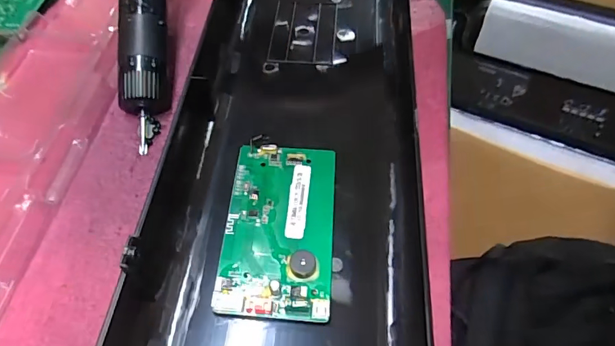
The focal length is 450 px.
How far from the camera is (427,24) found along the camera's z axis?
369mm

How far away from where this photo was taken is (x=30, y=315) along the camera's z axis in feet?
0.737

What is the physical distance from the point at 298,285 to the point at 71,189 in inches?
6.12

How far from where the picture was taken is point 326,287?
232 millimetres

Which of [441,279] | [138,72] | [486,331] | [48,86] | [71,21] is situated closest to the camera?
[441,279]

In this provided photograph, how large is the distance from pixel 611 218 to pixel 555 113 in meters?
0.439

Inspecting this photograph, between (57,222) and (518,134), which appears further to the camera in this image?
(518,134)

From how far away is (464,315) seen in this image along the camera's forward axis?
0.429 metres

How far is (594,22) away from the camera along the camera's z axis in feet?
2.814

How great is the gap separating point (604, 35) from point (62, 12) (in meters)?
0.901

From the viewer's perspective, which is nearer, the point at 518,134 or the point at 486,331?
the point at 486,331

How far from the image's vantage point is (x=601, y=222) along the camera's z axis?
563mm

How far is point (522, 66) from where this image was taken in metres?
0.923

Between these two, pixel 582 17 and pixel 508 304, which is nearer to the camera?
pixel 508 304

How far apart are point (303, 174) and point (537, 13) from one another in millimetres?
818

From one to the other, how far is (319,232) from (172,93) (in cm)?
15.1

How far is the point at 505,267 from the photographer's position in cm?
43.5

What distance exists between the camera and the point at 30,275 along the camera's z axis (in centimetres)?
23.8

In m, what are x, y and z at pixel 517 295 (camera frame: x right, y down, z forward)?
(0.188, 0.110, 0.414)

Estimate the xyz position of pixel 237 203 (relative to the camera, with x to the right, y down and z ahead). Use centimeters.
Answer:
(-4.1, 1.8, 25.9)

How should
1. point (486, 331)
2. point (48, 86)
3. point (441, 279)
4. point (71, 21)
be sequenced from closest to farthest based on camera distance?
point (441, 279), point (48, 86), point (71, 21), point (486, 331)

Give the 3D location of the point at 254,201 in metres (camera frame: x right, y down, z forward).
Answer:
(-0.032, 0.017, 0.260)

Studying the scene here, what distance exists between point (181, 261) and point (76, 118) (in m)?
0.140
